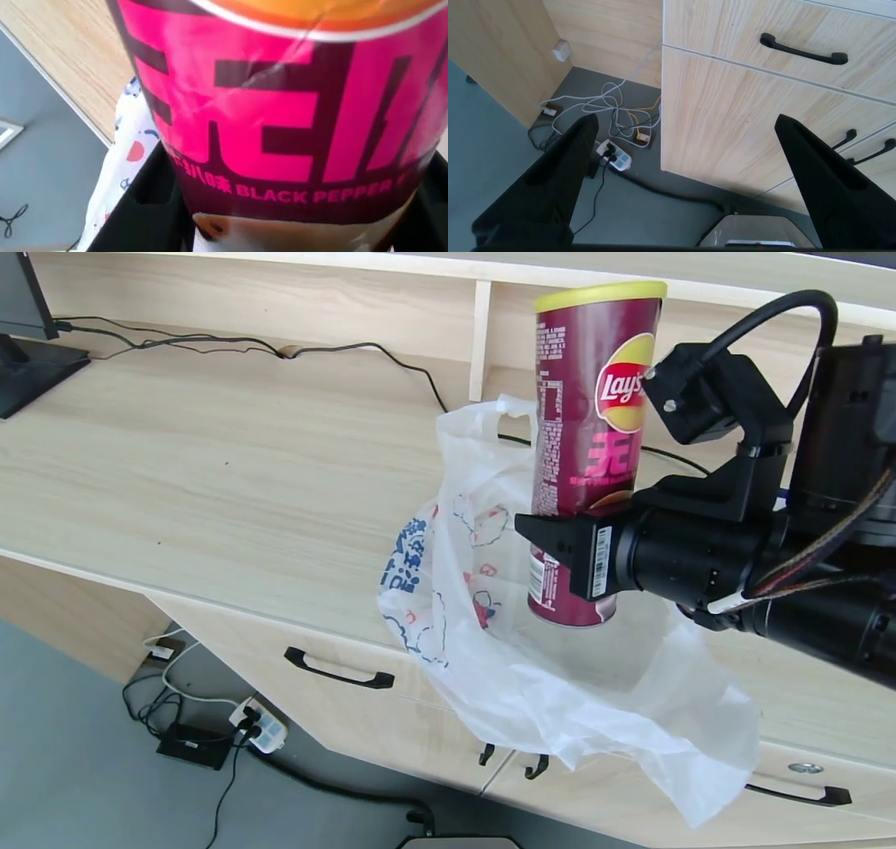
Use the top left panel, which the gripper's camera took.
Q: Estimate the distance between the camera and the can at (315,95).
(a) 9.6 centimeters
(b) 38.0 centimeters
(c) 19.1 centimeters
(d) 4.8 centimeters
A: (d)
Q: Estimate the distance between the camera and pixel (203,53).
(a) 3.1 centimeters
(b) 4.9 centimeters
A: (b)
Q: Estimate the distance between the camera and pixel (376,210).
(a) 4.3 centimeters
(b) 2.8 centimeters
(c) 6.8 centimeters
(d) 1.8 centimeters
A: (c)
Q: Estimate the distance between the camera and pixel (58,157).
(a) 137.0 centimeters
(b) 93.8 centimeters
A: (a)
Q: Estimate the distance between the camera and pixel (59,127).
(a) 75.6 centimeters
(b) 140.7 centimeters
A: (b)
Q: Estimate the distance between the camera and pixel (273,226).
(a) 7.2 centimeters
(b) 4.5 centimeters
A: (a)
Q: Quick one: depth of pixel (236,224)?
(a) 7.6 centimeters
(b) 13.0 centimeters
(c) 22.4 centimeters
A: (a)
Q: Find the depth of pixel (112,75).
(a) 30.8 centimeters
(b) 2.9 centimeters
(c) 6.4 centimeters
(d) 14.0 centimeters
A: (a)
